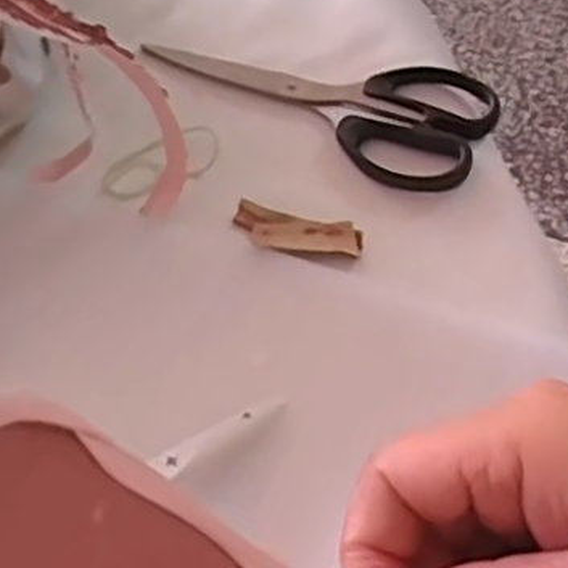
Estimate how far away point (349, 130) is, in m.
0.476
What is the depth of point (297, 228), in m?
0.423
